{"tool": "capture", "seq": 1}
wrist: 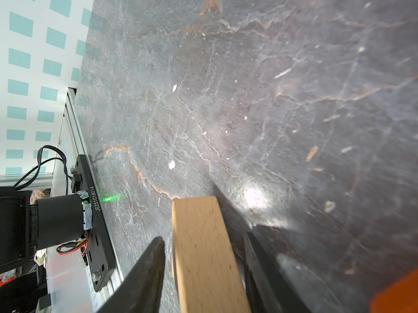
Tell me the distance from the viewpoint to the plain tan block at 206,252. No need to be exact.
The plain tan block at 206,252 sits about 8 cm away.
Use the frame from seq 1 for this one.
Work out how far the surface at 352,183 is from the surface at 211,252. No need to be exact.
~6 cm
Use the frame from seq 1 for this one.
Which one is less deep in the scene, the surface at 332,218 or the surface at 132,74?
The surface at 332,218, I think.
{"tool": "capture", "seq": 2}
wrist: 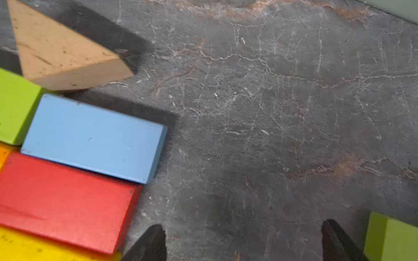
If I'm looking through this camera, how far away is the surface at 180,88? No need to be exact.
Roughly 14 cm.
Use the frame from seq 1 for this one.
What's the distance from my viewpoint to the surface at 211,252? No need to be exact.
The surface at 211,252 sits about 8 cm away.
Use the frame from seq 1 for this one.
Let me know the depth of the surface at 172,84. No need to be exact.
Depth: 14 cm.
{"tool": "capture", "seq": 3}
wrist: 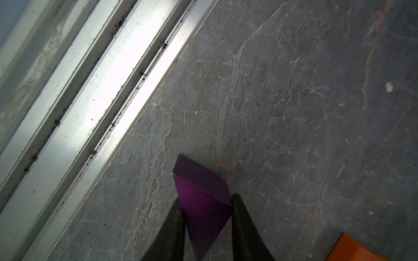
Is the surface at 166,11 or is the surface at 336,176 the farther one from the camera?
The surface at 336,176 is further away.
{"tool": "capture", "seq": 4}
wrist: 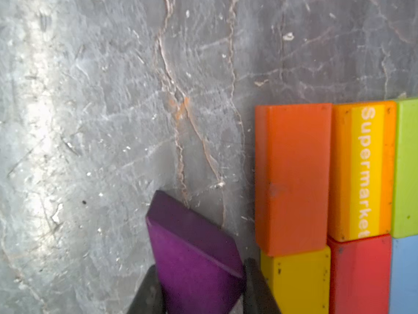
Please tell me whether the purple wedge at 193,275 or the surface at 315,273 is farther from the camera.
It would be the surface at 315,273.
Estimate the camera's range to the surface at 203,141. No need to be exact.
Roughly 11 cm from the viewpoint.
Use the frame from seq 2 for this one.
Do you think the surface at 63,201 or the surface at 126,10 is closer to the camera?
The surface at 63,201.
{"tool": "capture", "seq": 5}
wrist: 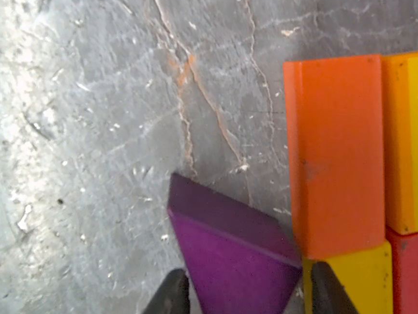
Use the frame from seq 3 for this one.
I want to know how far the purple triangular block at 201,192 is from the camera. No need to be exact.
8 cm from the camera.
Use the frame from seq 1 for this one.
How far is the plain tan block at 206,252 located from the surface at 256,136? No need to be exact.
I'd say 6 cm.
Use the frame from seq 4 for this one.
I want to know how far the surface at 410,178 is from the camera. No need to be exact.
12 cm from the camera.
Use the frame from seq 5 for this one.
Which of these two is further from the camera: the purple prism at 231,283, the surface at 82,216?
The surface at 82,216 is the farther one.
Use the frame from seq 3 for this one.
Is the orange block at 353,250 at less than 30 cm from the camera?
yes
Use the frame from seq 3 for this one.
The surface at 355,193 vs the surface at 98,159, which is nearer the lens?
The surface at 98,159, it seems.
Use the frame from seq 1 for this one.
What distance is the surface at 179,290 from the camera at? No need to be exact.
7 cm, roughly.
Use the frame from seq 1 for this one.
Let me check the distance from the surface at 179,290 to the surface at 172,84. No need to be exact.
Somewhere around 13 cm.
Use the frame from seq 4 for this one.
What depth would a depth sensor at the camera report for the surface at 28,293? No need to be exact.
That's 10 cm.
